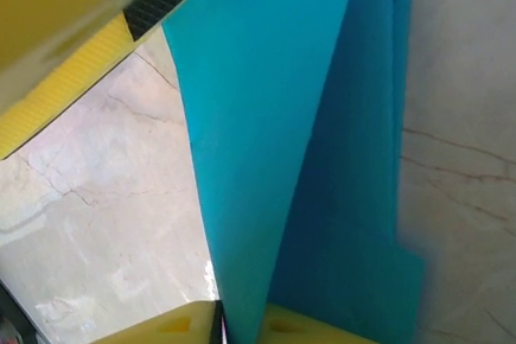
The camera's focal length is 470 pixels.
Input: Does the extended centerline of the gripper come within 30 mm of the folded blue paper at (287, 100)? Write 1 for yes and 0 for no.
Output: 0
